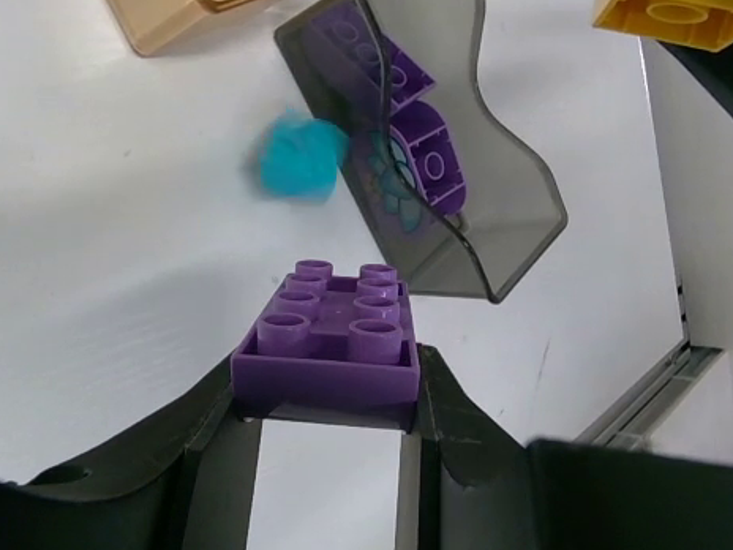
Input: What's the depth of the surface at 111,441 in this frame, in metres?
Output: 0.088 metres.
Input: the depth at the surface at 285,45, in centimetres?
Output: 29.5 centimetres.
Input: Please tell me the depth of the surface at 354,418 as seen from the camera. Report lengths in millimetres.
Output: 111 millimetres.
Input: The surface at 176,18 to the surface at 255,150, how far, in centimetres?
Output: 7.9 centimetres.
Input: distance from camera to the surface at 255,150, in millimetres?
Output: 286 millimetres.
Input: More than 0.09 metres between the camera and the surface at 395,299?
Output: Yes.
